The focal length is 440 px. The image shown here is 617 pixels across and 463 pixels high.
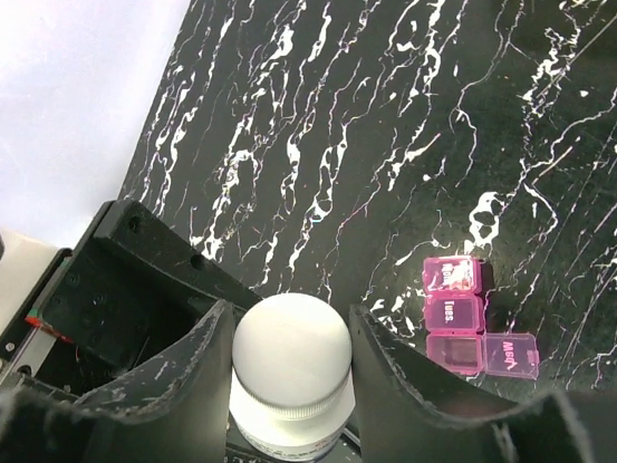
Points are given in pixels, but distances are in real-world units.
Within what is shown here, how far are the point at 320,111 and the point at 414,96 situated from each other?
0.105m

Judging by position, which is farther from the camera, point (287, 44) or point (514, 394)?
point (287, 44)

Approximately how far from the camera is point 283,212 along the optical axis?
0.470m

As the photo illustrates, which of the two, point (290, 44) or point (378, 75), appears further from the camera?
point (290, 44)

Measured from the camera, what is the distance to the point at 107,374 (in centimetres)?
18.9

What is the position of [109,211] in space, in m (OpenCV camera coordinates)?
(-0.085, -0.009, 0.184)

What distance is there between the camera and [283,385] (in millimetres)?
131

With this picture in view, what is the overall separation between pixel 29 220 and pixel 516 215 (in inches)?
25.99

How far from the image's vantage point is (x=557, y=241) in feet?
1.018

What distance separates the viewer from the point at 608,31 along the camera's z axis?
31.4cm

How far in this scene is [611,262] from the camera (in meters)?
0.289

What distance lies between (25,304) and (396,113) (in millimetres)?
338

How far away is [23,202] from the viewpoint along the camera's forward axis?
63.4 cm

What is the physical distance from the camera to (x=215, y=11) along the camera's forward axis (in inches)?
24.00

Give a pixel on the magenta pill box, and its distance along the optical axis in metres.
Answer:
(456, 310), 0.321 metres

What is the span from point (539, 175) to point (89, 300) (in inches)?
12.10

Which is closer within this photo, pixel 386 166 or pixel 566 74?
pixel 566 74

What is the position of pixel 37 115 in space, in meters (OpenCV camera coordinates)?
(-0.380, -0.163, 0.602)
